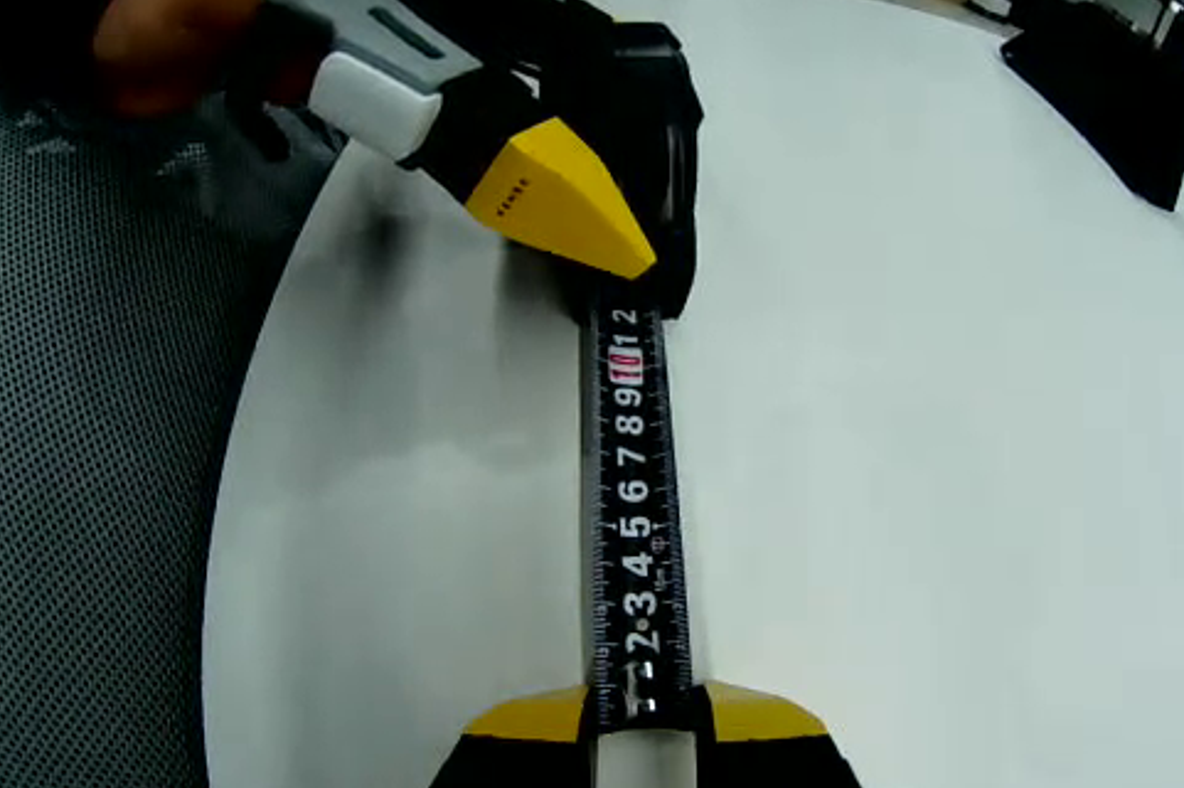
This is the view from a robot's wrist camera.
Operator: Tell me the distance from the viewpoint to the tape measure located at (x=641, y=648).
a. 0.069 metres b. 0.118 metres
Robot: b. 0.118 metres
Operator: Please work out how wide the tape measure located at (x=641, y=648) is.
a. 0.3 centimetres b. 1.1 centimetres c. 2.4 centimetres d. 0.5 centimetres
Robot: c. 2.4 centimetres
